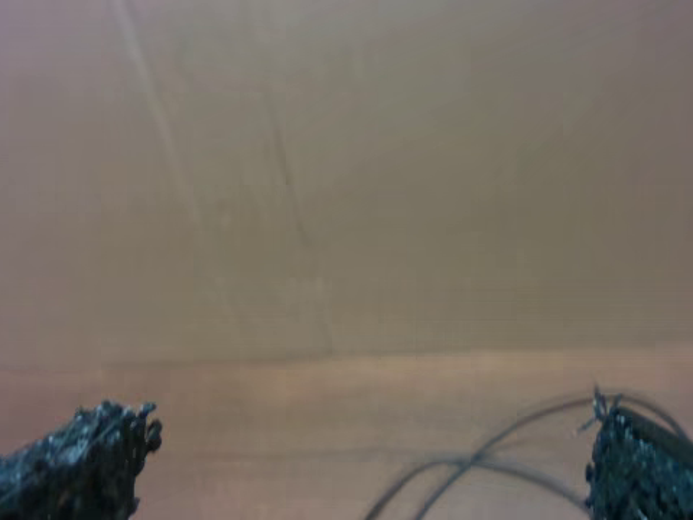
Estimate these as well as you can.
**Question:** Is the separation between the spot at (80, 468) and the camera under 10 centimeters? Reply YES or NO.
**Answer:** YES

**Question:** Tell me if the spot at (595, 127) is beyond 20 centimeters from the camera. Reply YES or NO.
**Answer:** YES

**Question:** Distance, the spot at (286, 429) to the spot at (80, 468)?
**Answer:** 53.0 centimeters

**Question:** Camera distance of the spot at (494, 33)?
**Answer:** 44.1 centimeters

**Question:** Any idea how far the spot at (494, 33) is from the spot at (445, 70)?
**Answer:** 5.6 centimeters

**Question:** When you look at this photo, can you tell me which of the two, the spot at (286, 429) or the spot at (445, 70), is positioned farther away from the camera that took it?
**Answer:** The spot at (286, 429)

